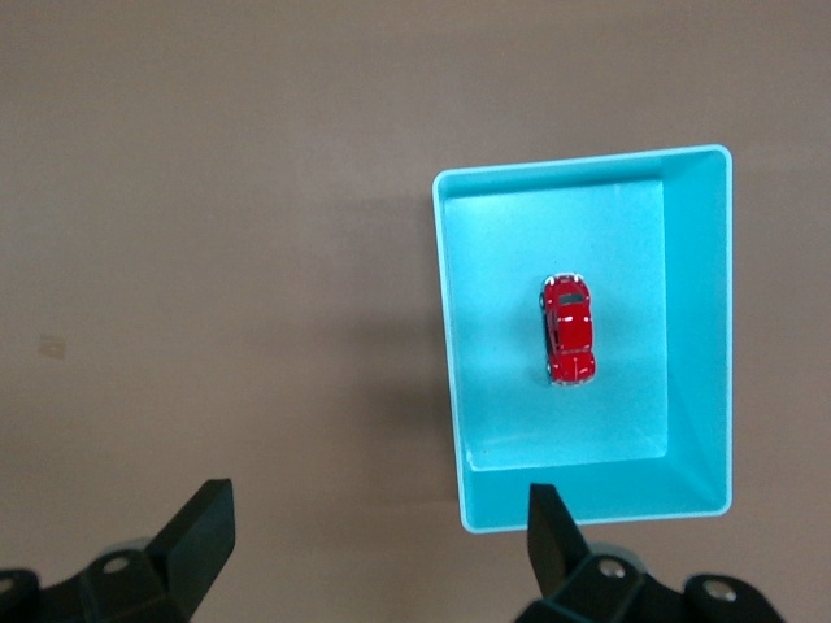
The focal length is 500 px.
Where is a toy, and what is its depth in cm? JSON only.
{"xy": [568, 330], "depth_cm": 48.3}
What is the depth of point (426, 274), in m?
0.518
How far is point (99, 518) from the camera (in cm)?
56.3
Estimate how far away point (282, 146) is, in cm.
50.3
